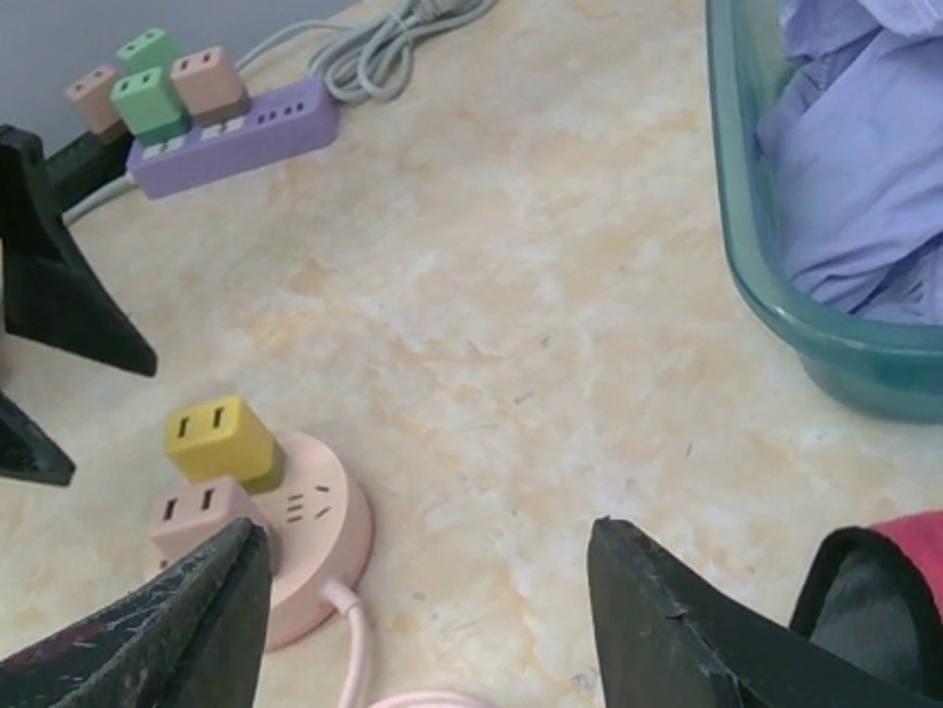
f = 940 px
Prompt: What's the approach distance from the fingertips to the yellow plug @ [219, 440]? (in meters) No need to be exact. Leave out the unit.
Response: 0.18

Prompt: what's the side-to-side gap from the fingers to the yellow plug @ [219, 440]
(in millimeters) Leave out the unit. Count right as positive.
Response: -102

